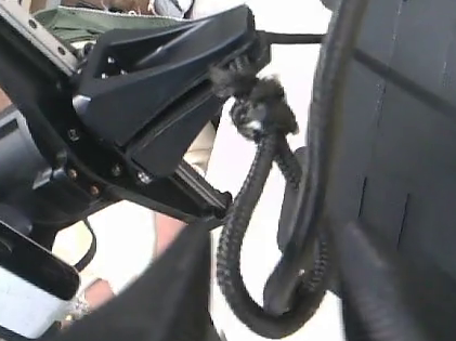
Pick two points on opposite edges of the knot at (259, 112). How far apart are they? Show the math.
Physical size ≈ 1.9 cm
Endpoints: (234, 123), (286, 101)
Size in the image = sqrt((286 - 234)^2 + (123 - 101)^2) = 56 px
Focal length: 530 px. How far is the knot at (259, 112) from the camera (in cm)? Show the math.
Distance from the camera = focal length * physical size / size in the image = 530 * 1.9 / 56 = 18.0 cm
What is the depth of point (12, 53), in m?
0.215
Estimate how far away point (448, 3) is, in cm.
26.5
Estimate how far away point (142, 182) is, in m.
0.251
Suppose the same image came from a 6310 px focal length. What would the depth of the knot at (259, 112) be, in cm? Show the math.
Distance from the camera = focal length * physical size / size in the image = 6310 * 1.9 / 56 = 214.1 cm
